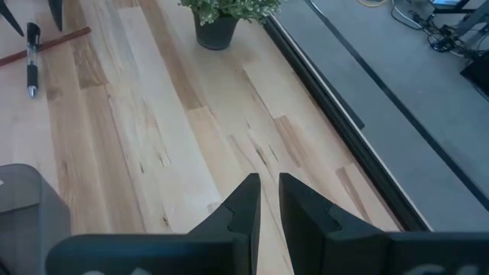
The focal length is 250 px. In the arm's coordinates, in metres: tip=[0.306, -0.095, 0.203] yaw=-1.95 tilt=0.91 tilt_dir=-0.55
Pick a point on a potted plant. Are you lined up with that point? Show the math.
Potted plant: pixel (218, 14)
Where the gripper would land if lowered straight down: (215, 246)
Error right in the image ≈ -0.026 m
Error up in the image ≈ 0.287 m
Image right, in the arm's axes = (cos(yaw), sin(yaw)) = (cos(-1.95), sin(-1.95)) = (-0.370, -0.929)
Image up, in the arm's axes = (-sin(yaw), cos(yaw)) = (0.929, -0.370)
Move = error right × image right + error up × image up = -0.026 × (-0.370, -0.929) + 0.287 × (0.929, -0.370) = (0.276, -0.082) m
Goal = tip + move = (0.306, -0.095) + (0.276, -0.082) = (0.582, -0.177) m
Length of the move = √(0.276² + (-0.082)²) = 0.288 m
Lined up (within 0.02 m)? 0.288 ≥ 0.02, so no
